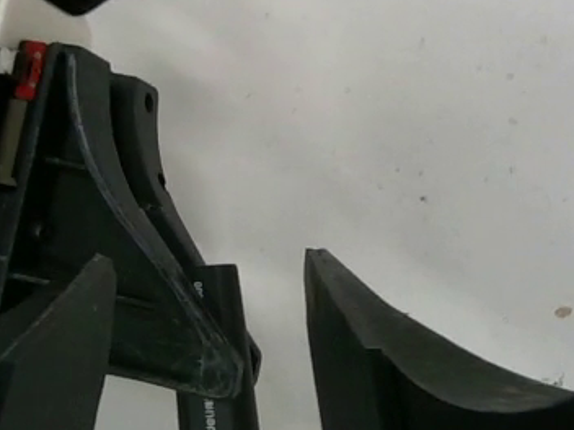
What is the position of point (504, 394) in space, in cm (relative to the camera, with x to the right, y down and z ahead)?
(2.2, 1.9, 7.0)

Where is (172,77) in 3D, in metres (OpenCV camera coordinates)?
(-0.067, -0.080, 0.369)

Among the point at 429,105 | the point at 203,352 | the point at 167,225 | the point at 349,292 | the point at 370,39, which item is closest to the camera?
the point at 349,292

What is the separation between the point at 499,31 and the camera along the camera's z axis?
28.2 centimetres

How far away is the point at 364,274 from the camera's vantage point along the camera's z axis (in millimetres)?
291

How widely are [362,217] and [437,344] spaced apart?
0.669ft

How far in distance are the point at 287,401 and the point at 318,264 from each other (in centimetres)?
17.8

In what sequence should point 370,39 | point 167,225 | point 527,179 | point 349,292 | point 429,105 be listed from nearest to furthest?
point 349,292, point 167,225, point 527,179, point 429,105, point 370,39

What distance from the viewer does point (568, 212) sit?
0.844ft

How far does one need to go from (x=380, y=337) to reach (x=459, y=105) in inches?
8.29

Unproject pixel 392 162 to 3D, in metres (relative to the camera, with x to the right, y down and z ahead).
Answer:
(0.047, -0.024, 0.295)

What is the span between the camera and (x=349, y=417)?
0.096m

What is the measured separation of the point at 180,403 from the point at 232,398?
18 mm

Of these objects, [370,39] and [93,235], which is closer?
[93,235]

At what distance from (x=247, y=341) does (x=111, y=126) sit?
84 millimetres

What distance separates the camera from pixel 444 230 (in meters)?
0.278

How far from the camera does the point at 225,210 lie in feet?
1.091

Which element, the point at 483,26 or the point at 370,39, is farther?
the point at 370,39

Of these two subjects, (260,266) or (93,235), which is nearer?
(93,235)

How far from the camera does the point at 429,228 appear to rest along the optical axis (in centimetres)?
28.2

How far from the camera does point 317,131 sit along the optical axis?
12.44 inches

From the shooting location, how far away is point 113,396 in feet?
1.133

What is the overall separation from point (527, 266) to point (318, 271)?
0.156 metres
